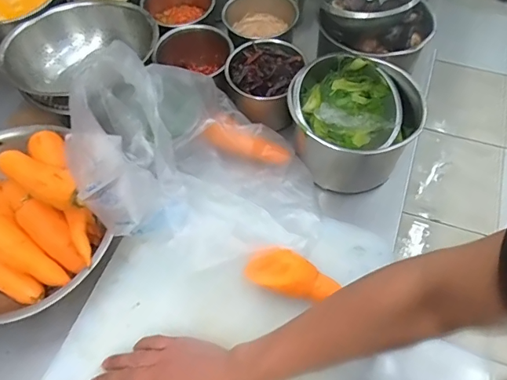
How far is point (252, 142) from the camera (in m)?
0.619
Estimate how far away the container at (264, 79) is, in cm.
68.8
